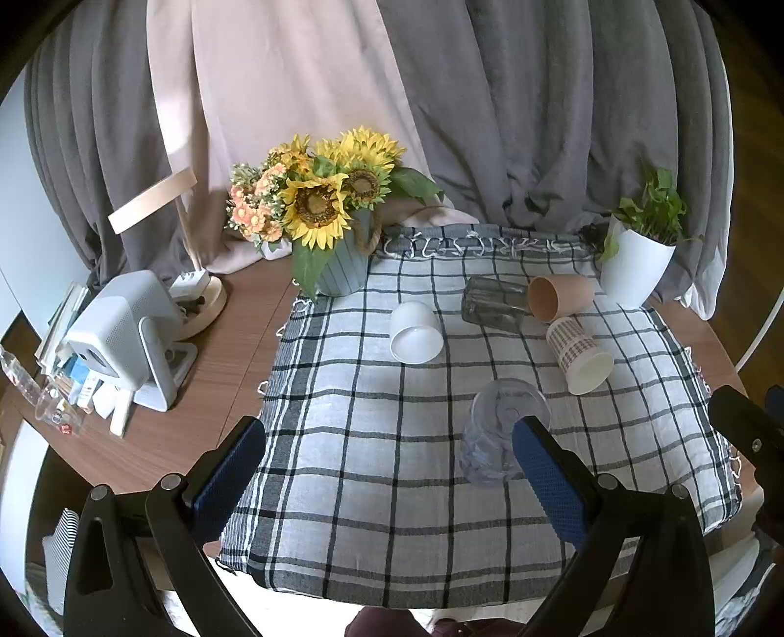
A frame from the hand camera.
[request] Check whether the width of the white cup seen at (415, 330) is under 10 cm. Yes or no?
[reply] Yes.
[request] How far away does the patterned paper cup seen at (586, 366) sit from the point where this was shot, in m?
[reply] 0.306
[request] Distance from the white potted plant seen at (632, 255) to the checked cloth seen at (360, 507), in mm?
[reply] 543
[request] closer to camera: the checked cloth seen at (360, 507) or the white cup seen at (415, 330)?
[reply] checked cloth
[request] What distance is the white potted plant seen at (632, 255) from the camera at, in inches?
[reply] 14.5
